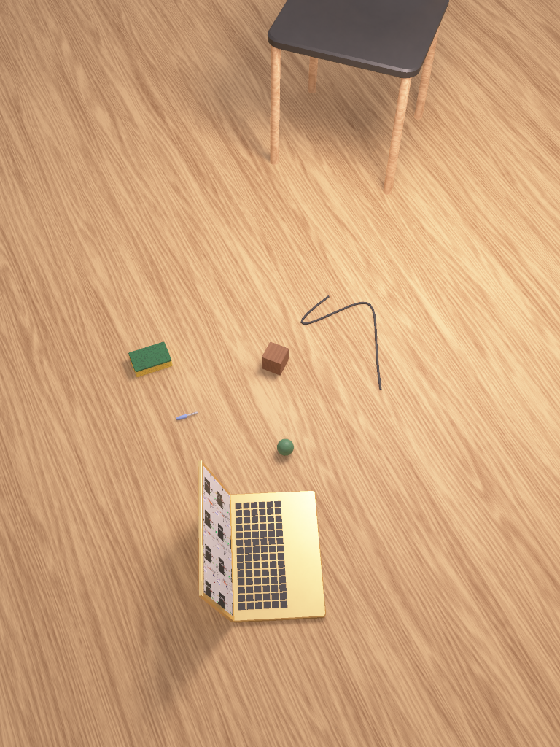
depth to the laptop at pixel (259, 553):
2.0m
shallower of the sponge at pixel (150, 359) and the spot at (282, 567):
the spot at (282, 567)
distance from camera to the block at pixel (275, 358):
2.2m
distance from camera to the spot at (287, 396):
2.2m
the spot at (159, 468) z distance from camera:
2.1m
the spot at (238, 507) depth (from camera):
2.0m
